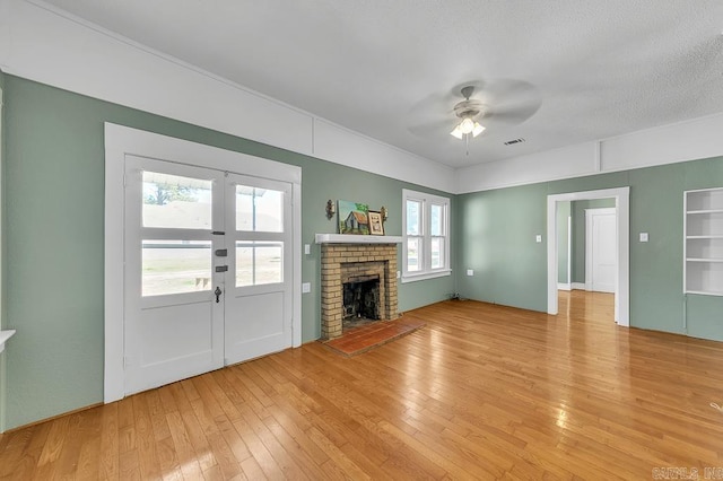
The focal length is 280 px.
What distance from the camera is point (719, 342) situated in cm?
365

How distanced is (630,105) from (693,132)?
4.43 ft

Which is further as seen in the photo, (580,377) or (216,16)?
(580,377)

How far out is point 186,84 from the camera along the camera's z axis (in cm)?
271

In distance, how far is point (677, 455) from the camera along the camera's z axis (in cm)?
172

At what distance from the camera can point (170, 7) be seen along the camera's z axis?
6.66 feet

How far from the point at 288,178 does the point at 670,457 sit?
12.8 ft

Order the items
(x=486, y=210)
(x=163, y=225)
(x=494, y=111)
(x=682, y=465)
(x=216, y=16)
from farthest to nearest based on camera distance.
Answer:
(x=486, y=210)
(x=494, y=111)
(x=163, y=225)
(x=216, y=16)
(x=682, y=465)

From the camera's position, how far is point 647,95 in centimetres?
316

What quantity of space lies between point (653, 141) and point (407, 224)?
3.86 m

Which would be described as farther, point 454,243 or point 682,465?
point 454,243

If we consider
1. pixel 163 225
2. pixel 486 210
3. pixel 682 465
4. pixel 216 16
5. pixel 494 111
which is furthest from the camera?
pixel 486 210

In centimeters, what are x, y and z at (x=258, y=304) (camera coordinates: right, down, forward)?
(-119, 73, 318)

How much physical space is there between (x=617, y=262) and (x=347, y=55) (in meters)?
5.13

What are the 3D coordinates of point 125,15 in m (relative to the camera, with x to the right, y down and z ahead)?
(-1.80, -1.72, 2.12)

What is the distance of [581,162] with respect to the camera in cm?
475

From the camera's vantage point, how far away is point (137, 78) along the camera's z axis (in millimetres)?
2436

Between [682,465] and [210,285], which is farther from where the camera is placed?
[210,285]

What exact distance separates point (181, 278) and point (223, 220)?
2.24 feet

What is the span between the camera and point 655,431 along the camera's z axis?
1.93 m

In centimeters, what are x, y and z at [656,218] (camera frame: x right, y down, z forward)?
(444, -33, 416)

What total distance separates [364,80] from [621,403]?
12.3 ft

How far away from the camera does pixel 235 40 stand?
2354 mm
